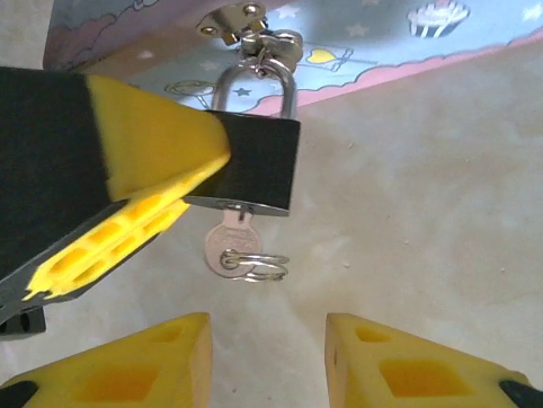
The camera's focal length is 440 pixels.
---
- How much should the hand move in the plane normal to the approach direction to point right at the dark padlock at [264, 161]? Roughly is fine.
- The move is 0 cm left and 2 cm up.
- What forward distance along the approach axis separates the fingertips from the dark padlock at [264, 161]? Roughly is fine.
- 5 cm in the pointing direction.
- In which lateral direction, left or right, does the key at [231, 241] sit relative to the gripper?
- Should be left.
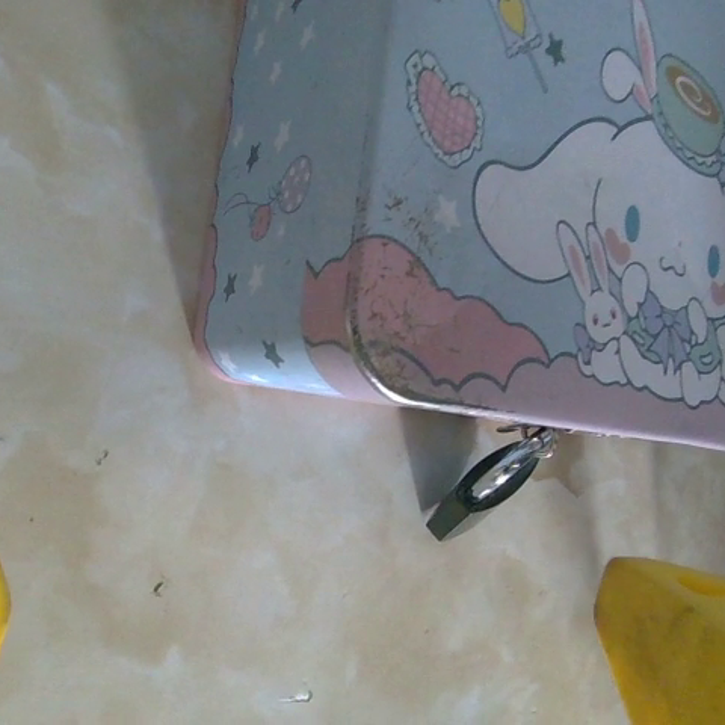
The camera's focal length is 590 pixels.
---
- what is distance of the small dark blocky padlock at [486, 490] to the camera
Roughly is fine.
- About 16 cm from the camera.
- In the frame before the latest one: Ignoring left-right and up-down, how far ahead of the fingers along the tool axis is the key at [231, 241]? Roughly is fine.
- Looks like 4 cm.
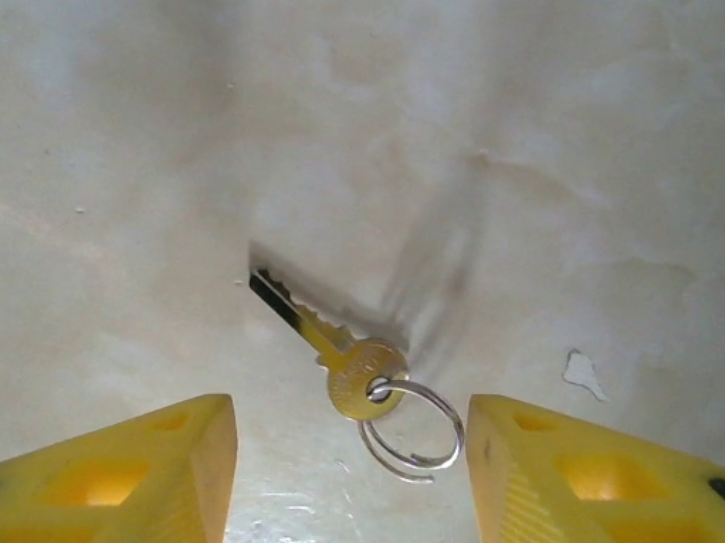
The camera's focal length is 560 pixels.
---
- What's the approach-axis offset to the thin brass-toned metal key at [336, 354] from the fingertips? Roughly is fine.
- Roughly 1 cm ahead of the tips.
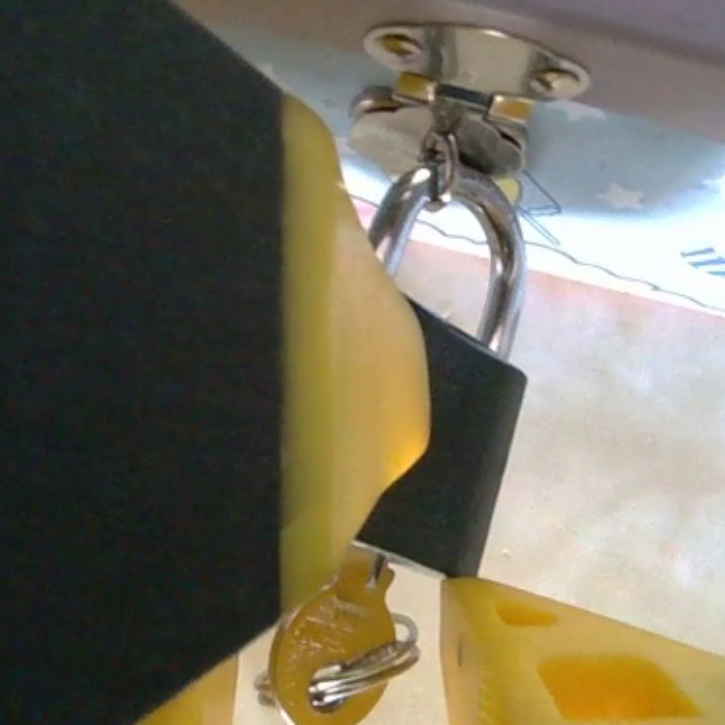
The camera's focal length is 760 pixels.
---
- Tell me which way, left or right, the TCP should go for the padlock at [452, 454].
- I'd say right.
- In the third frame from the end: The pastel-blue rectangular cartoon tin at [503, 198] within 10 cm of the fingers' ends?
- Yes
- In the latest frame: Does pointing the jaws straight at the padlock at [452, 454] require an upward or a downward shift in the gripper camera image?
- The answer is up.
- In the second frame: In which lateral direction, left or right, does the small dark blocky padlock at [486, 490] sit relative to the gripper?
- The answer is right.
